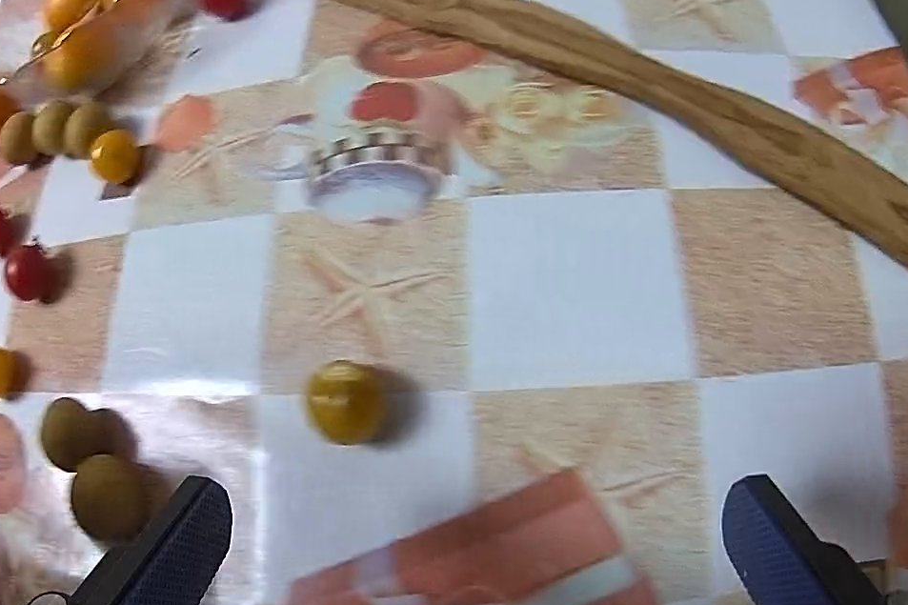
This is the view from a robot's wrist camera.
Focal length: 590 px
If objects are stored in an array ordered by image column, with index 0 at the left, which gets index 0: the yellow cherry tomato at (348,406) or the long curved wooden stick at (766,139)?
=> the yellow cherry tomato
If the image were rotated 180 degrees in its own plane, which side of the long curved wooden stick at (766,139) would the yellow cherry tomato at (348,406) be on, left or right?
=> right
